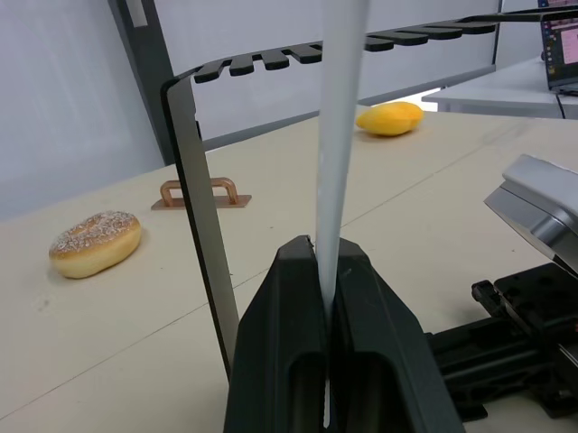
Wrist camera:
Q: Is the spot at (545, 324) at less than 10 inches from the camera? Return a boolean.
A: True
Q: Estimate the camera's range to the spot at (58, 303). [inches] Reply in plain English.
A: Roughly 12.7 inches from the viewpoint.
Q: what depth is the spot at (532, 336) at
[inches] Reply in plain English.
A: Depth: 6.8 inches.
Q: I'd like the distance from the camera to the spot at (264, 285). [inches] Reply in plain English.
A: It's 2.8 inches away.
